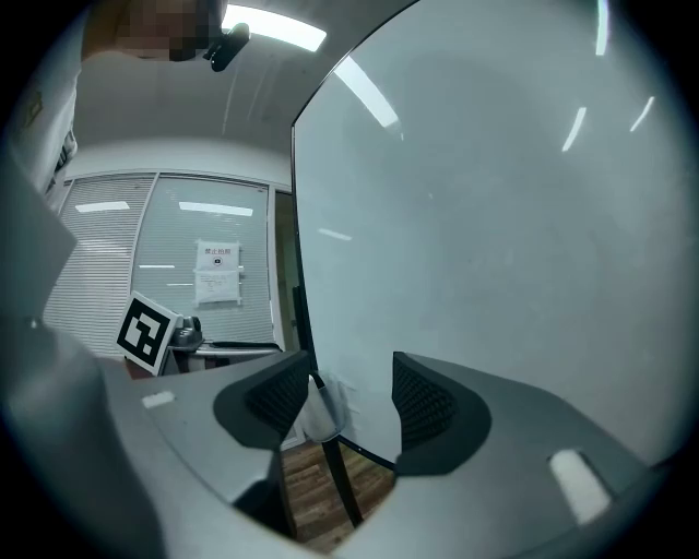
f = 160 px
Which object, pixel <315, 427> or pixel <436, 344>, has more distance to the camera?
Pixel <315, 427> is deeper.
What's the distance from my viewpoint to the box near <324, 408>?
Somewhere near 0.210 m.
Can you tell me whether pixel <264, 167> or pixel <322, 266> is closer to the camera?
Pixel <322, 266>.
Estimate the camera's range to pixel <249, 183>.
Roughly 1.322 m.
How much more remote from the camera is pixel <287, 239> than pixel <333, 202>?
1.234 m farther.
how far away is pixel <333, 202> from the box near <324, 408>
Just about 0.327 m.
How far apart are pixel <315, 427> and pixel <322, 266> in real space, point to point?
About 0.262 m.
